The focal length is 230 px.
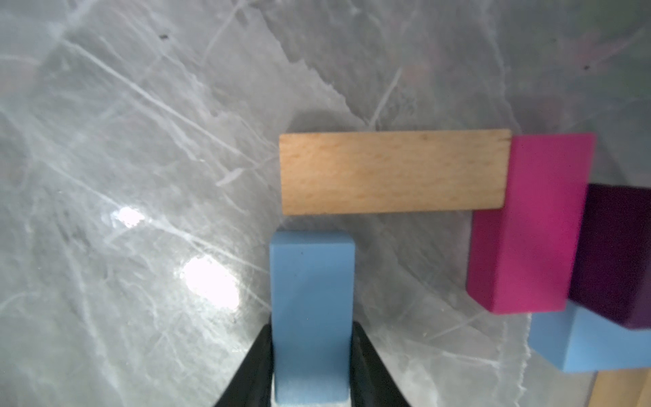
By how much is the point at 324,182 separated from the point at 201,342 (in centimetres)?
8.2

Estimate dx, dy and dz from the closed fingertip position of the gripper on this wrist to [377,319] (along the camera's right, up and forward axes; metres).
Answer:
(0.026, 0.004, 0.003)

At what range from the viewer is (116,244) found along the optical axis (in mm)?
86

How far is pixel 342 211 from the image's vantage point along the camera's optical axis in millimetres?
74

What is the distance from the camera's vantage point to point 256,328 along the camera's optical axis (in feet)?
0.32

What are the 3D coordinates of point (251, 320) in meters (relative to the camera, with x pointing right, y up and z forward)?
(-0.027, -0.045, 0.095)

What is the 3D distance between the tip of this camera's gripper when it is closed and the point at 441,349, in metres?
0.06

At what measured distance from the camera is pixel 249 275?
92 millimetres

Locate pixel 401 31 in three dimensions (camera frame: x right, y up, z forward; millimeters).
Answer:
(29, 56, 78)

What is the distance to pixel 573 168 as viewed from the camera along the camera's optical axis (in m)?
0.07

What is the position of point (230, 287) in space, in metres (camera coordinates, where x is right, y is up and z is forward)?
(-0.035, -0.031, 0.092)

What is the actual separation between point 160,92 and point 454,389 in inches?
6.66

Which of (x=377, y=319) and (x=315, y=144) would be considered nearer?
(x=315, y=144)

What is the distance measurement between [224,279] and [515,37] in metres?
0.14

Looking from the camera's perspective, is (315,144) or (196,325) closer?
(315,144)

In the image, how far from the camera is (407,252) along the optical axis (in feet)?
0.31

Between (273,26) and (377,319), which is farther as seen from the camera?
(377,319)

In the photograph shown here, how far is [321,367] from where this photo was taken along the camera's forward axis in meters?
0.08

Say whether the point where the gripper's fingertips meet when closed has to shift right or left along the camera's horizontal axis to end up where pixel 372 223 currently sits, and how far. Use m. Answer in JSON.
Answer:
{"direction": "right", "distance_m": 0.022}

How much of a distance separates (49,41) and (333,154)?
0.321 feet

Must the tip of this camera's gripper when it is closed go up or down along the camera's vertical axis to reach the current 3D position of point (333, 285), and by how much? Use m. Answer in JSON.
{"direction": "up", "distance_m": 0.025}

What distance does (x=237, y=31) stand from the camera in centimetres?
7.6

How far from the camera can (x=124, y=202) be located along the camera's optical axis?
84 millimetres

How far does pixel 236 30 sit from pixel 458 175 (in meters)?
0.09

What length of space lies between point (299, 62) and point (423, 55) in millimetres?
44
